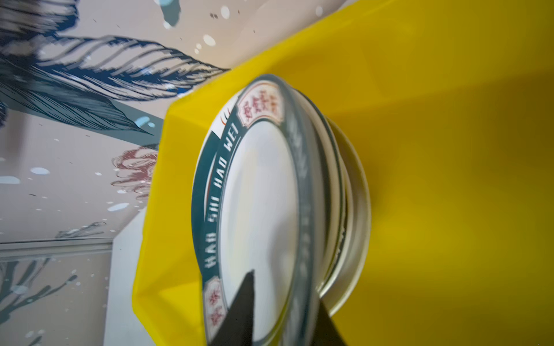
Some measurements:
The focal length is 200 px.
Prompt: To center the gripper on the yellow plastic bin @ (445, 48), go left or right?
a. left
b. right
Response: b.

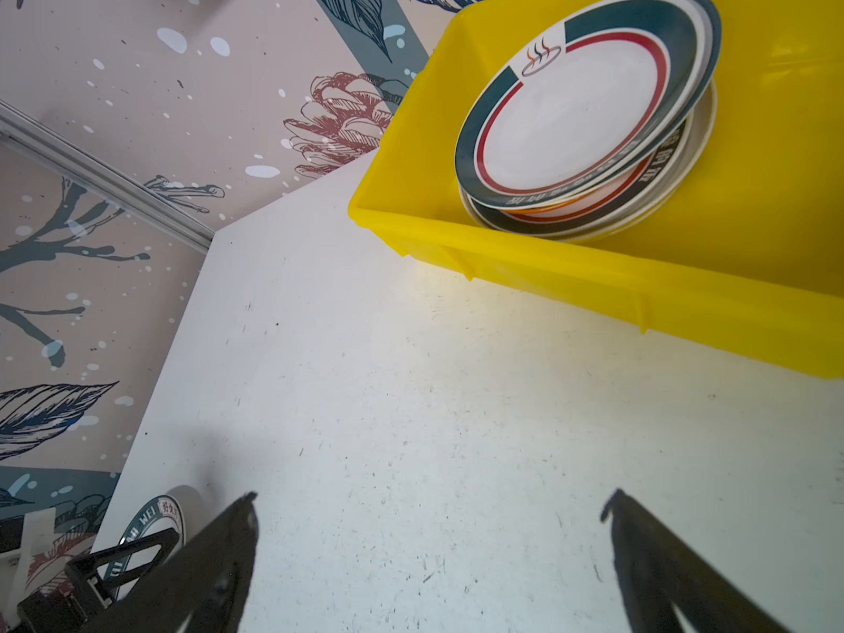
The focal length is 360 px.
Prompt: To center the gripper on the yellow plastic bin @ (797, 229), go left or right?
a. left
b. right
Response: b.

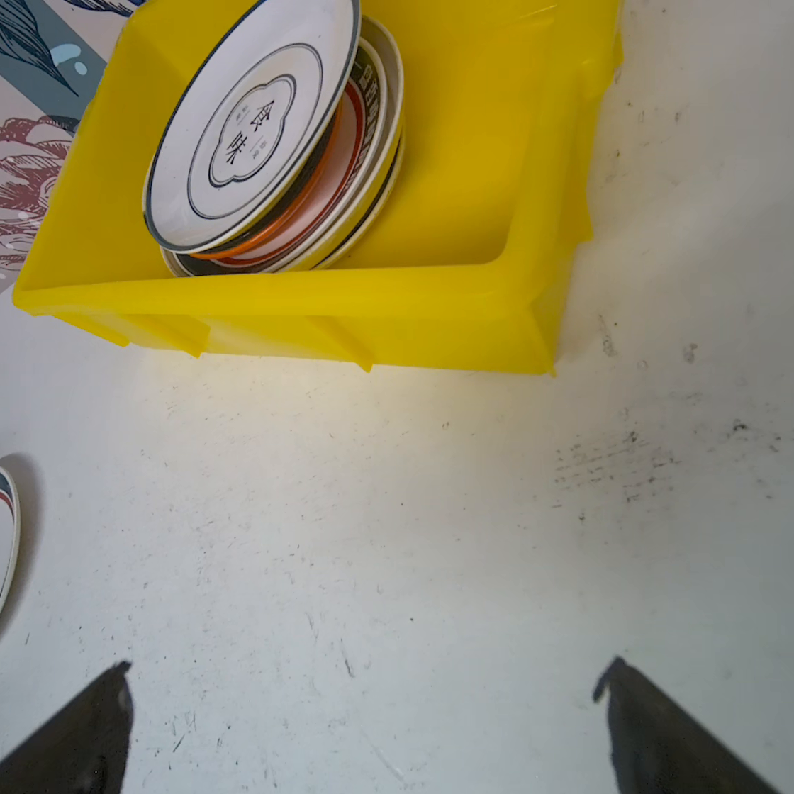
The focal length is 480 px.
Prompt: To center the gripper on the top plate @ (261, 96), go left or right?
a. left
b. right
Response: a.

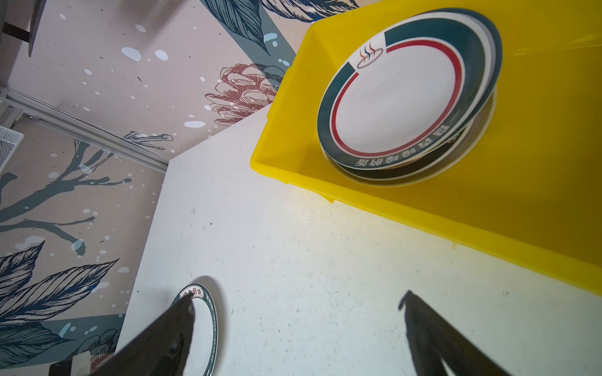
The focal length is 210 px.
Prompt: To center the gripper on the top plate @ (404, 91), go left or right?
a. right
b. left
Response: a.

